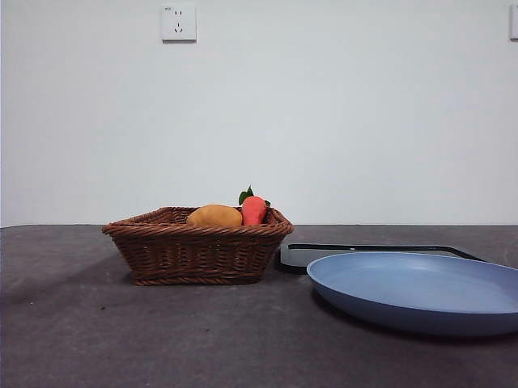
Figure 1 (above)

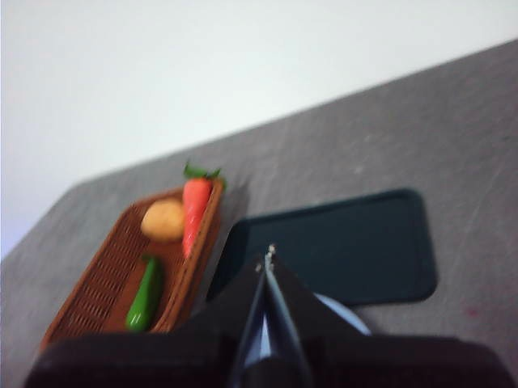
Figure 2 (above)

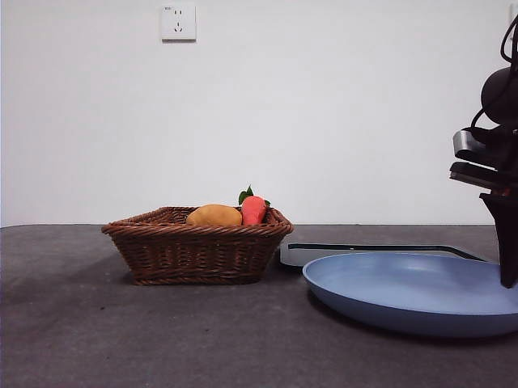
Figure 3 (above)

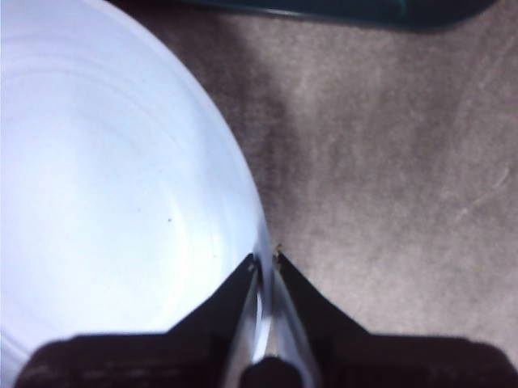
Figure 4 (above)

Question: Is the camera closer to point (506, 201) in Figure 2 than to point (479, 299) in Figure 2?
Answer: No.

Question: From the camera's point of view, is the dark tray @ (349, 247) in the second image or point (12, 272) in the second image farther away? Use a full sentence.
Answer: Checking point (12, 272) in the second image against the dark tray @ (349, 247) in the second image, the farther from the camera turns out to be point (12, 272) in the second image.

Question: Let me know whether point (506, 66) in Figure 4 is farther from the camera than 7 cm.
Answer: Yes.

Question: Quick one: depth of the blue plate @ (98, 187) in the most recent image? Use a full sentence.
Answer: Relative to the camera, the blue plate @ (98, 187) in the most recent image sits at a depth of 14.5 cm.

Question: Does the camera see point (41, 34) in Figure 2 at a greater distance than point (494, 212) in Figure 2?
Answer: Yes.

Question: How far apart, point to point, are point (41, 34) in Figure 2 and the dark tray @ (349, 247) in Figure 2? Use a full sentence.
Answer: The distance from point (41, 34) in Figure 2 to the dark tray @ (349, 247) in Figure 2 is 74.4 cm.

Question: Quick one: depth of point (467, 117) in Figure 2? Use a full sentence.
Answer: The scene depth at point (467, 117) in Figure 2 is 51.5 cm.

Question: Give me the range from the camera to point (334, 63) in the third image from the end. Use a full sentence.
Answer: The distance from the camera to point (334, 63) in the third image from the end is 69.4 cm.

